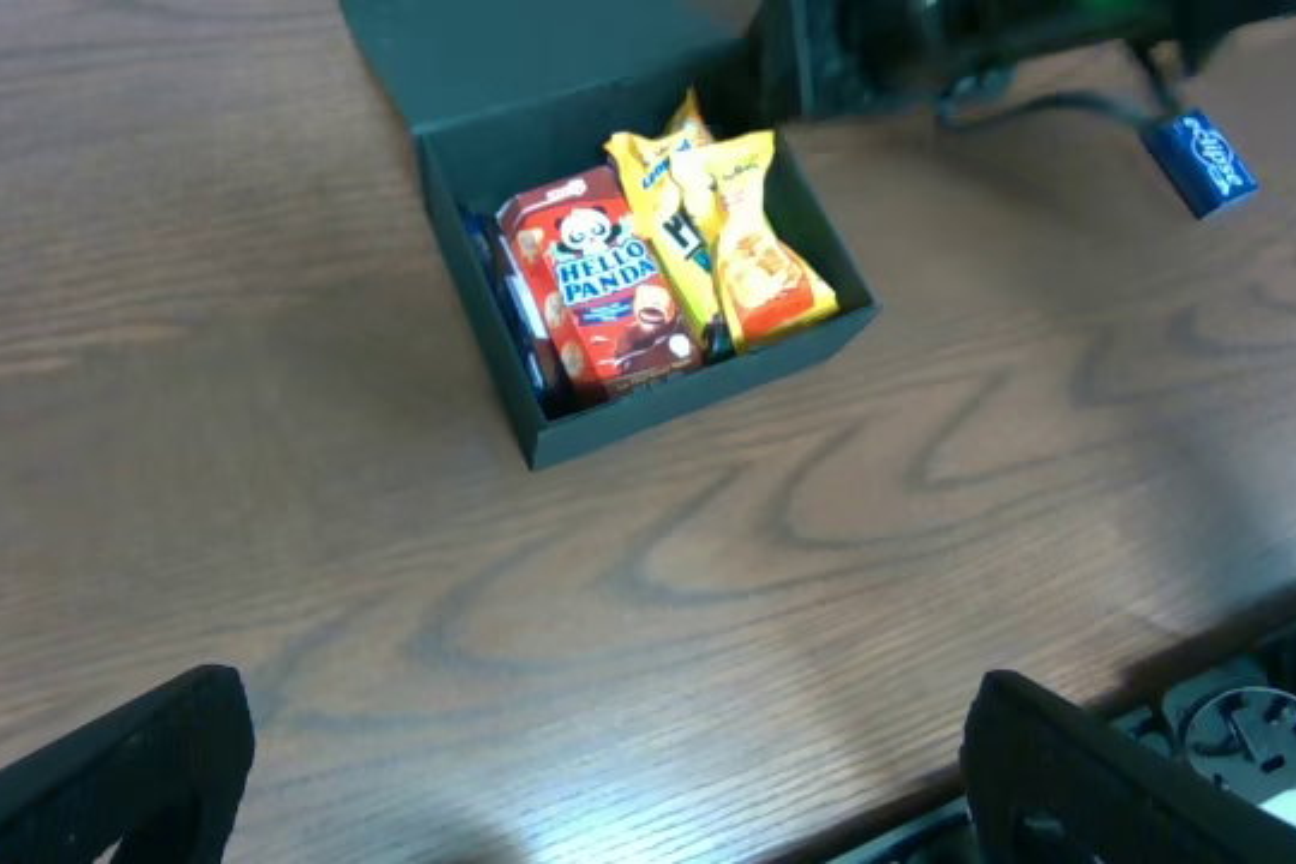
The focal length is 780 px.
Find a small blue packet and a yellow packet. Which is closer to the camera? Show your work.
Small blue packet: at (1189, 147), depth ≈ 55.3 cm
Yellow packet: at (774, 291), depth ≈ 43.6 cm
Compare the depths: 43.6 < 55.3
Closer to the camera: yellow packet
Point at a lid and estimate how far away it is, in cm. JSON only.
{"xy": [469, 56], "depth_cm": 45.3}
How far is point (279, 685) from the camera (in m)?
0.402
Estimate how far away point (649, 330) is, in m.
0.433
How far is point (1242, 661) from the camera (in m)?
0.441
